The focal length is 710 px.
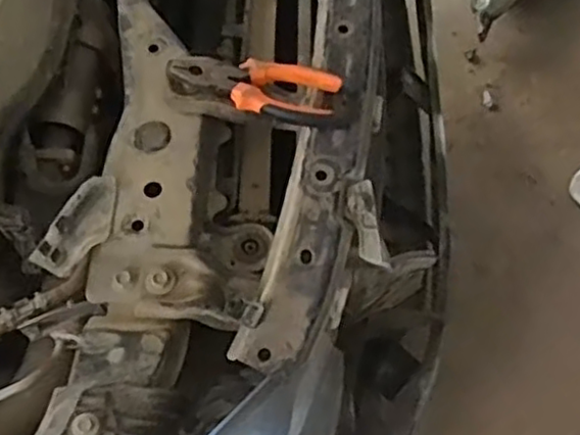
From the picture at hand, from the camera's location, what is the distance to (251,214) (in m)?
0.617

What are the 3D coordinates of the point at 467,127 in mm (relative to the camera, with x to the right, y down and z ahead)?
(417, -215, 1707)

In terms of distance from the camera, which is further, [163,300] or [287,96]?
[287,96]

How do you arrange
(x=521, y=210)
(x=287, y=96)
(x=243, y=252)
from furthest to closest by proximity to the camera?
(x=521, y=210) → (x=287, y=96) → (x=243, y=252)

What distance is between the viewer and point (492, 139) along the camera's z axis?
1694 mm

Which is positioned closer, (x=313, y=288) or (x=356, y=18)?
(x=313, y=288)

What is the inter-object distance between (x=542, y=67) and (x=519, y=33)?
10.7 centimetres

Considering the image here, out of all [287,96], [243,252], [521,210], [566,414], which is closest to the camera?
[243,252]

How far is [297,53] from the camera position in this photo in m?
0.708

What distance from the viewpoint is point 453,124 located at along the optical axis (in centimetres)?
171.3

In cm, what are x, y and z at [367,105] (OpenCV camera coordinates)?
(6.8, -9.9, 63.4)

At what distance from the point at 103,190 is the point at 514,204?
123.5 cm

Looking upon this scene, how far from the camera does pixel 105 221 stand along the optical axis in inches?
21.83

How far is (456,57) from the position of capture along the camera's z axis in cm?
181.8

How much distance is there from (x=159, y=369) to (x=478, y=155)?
1310 mm

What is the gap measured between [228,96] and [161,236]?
0.140 metres

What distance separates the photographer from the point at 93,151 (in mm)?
636

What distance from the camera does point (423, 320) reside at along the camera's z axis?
84.0cm

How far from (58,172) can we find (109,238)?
0.360 feet

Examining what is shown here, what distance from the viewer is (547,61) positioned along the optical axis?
179.9cm

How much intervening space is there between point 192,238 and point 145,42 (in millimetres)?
200

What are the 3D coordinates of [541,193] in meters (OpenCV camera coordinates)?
(0.564, -0.055, 1.633)

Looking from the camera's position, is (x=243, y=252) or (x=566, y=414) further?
(x=566, y=414)
